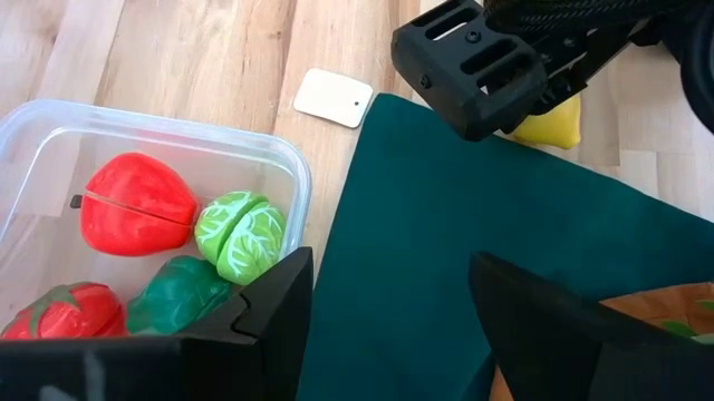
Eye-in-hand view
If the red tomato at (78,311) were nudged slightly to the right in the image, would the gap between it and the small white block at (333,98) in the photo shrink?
Yes
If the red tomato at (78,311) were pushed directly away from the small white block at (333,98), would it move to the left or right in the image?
Left
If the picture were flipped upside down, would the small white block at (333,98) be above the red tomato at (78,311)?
No
